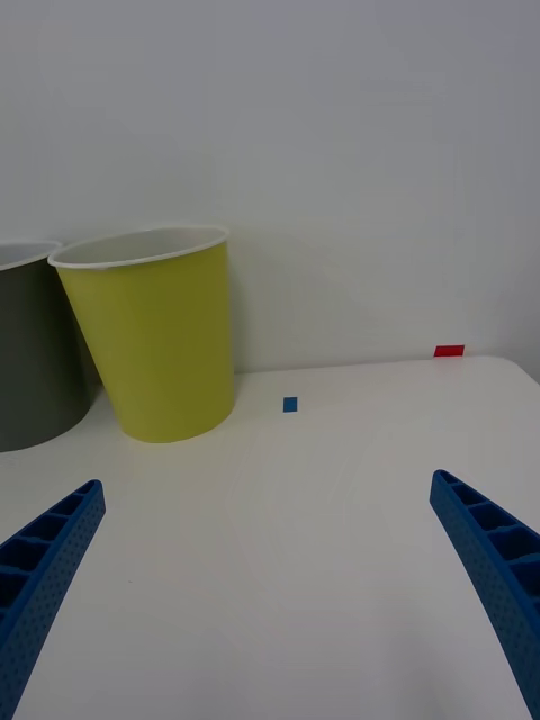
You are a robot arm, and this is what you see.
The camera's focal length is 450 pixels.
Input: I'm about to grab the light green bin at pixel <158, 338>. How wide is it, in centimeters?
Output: ~16.7 cm
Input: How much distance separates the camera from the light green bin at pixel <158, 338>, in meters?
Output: ~0.471 m
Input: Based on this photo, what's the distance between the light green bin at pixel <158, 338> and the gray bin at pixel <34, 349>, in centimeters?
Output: ~16.7 cm
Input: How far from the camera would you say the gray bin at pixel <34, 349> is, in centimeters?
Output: ~52.0 cm
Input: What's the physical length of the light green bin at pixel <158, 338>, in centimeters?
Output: ~28.5 cm
